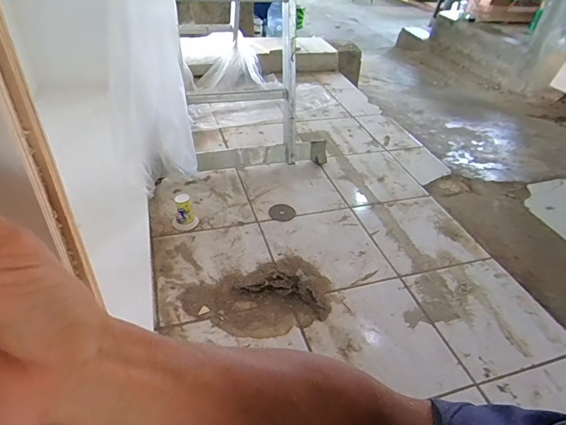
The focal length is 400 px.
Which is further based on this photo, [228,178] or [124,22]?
[228,178]

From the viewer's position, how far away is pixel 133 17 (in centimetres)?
86.6

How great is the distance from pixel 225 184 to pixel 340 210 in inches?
14.58

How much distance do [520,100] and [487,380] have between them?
1.889 meters

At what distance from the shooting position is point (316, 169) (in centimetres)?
134.5

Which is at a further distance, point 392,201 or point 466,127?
point 466,127

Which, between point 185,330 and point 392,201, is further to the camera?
point 392,201

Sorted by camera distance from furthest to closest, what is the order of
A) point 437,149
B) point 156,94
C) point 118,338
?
point 437,149
point 156,94
point 118,338

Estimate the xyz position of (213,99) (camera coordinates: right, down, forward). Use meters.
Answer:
(-0.208, -0.337, 1.186)

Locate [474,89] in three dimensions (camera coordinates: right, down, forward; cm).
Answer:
(112.9, -72.2, 233.6)

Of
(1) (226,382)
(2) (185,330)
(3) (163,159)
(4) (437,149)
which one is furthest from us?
(4) (437,149)

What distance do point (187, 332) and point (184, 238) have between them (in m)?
0.287

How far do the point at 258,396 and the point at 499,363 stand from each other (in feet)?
2.509

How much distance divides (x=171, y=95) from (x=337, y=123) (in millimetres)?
798

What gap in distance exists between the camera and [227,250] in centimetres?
103.8

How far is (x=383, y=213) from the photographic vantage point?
1.195 metres

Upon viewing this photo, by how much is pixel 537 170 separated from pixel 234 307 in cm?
119.3

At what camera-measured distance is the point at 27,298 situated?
168 millimetres

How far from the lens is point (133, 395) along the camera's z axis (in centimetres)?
20.4

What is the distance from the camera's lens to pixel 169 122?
1.048m

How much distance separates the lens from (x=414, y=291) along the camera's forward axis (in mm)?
969

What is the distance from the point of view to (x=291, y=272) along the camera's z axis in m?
0.991

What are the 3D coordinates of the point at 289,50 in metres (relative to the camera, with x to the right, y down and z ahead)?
(0.020, -0.486, 1.192)
